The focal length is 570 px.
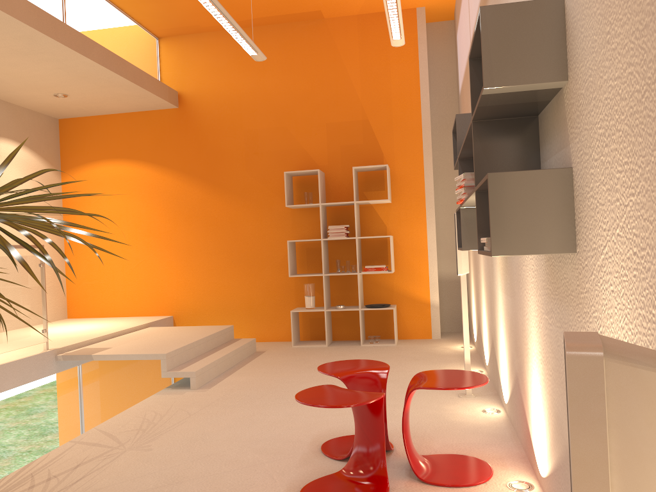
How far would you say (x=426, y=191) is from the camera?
6.59 meters

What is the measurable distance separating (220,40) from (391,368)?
452 cm

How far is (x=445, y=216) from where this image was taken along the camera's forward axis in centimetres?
704

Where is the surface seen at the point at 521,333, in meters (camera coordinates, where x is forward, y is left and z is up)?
(2.89, -0.98, -0.45)

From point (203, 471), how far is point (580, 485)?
273cm

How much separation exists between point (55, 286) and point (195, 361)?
10.3 feet

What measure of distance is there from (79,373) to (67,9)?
3.41 meters

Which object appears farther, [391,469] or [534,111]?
[391,469]

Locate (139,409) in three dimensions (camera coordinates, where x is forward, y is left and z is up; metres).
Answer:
(4.14, 1.38, -1.19)

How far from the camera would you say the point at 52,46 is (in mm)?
4882

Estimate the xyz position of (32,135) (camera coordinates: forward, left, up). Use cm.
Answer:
(689, 358, 134)

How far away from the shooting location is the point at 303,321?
269 inches

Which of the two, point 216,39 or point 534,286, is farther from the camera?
point 216,39

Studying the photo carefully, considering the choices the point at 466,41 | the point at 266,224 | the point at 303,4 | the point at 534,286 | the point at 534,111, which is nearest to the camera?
the point at 534,111

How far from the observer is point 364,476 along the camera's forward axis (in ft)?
8.68

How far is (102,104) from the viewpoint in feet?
22.3

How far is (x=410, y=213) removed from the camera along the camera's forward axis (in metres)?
6.62

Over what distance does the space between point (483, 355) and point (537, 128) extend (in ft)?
10.6

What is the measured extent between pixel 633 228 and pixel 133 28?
6551 mm

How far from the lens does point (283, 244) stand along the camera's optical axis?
6.88 m

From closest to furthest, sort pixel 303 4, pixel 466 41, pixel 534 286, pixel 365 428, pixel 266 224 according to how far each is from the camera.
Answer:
pixel 534 286
pixel 365 428
pixel 466 41
pixel 303 4
pixel 266 224

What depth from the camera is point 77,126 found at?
7.35m

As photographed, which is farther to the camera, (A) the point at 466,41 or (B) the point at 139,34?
(B) the point at 139,34
